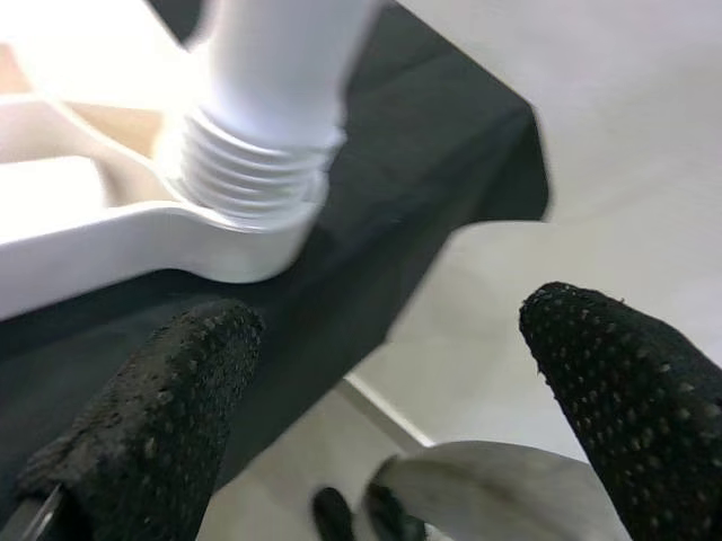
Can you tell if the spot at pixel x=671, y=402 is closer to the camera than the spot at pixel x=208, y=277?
Yes.

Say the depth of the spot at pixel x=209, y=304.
9.3 cm.

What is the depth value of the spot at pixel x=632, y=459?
7.1 cm.

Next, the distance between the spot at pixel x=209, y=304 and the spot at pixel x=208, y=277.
10.2 cm.

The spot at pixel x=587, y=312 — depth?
8.2 cm.

